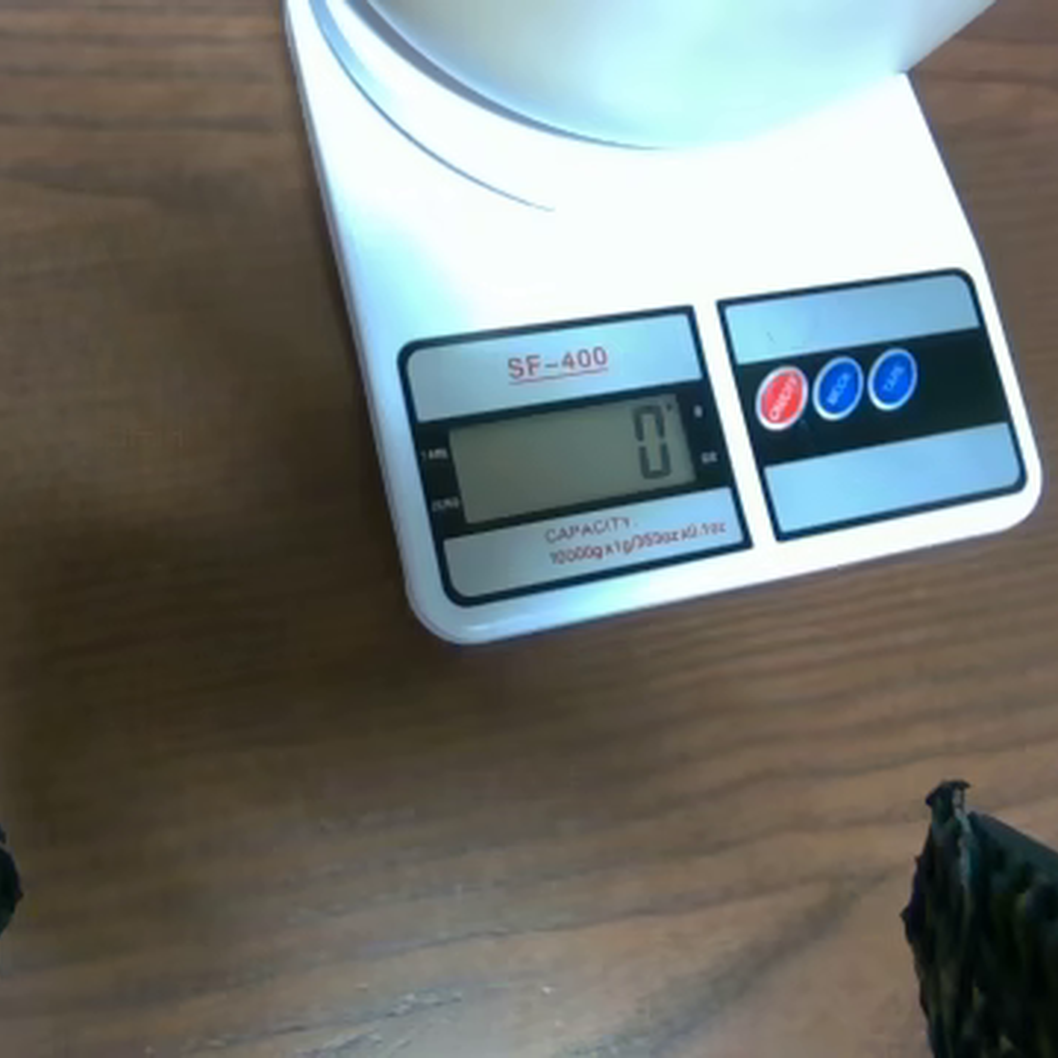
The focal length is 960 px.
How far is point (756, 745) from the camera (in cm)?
20.7
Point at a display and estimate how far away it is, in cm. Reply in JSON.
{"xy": [589, 454], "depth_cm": 20.1}
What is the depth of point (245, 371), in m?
0.212
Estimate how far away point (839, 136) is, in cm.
23.1
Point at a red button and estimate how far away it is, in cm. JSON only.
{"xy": [786, 386], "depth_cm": 21.3}
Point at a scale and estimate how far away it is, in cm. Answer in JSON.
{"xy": [692, 392], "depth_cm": 20.8}
